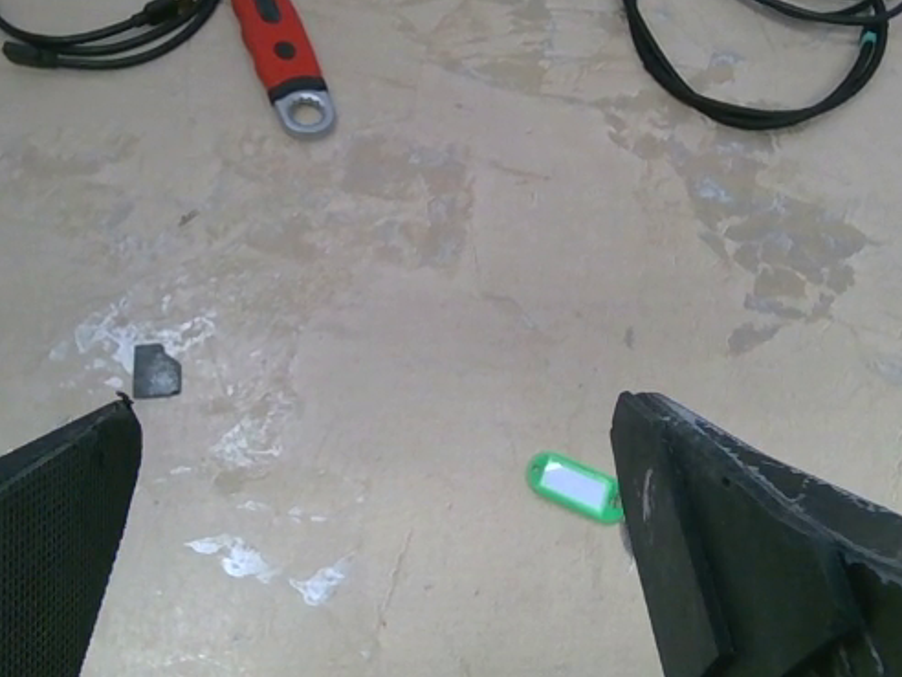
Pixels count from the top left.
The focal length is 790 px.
Say whether the arm needs to shift left or right to align with the green-tagged key at column 565, row 481. right
how far in front of the tool tip is the green-tagged key at column 565, row 481, along the approach
In cm, please. 9.3 cm
